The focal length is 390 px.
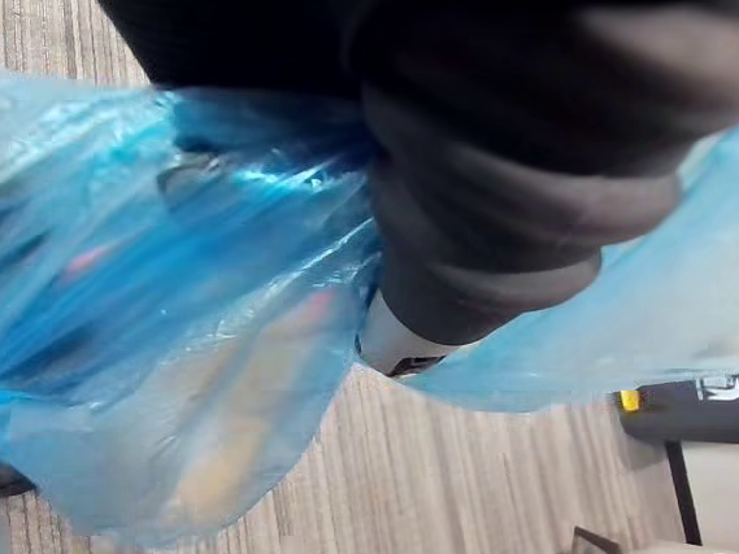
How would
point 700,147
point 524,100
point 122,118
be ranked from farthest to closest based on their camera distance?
point 700,147
point 122,118
point 524,100

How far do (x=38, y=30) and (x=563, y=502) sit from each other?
137.6 centimetres

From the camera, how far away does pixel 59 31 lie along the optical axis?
578 mm

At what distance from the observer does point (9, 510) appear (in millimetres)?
450

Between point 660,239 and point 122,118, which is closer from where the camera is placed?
point 122,118

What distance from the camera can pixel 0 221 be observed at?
0.118m

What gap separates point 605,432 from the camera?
115.3 centimetres

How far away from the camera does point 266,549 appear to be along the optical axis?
571 millimetres

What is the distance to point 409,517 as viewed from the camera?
2.341ft

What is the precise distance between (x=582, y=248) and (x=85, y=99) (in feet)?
0.426

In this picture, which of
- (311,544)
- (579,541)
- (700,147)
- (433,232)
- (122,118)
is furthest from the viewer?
(579,541)

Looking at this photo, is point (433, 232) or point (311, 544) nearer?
point (433, 232)

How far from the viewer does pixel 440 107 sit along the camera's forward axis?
5.6 cm

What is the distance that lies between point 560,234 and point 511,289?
18 mm

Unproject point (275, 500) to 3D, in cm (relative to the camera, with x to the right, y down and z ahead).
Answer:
(-14.3, 34.2, 59.3)

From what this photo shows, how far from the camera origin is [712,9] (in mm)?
39

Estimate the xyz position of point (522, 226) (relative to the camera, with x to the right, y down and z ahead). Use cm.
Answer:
(2.5, -0.8, 6.2)

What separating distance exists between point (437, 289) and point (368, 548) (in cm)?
73.8

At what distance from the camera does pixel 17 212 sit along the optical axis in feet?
0.385

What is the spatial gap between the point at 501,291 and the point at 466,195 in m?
0.023

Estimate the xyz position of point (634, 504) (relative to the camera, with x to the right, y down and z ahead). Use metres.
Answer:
(0.842, 0.723, 1.161)

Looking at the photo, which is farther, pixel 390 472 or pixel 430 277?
pixel 390 472

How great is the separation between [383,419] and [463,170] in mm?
726
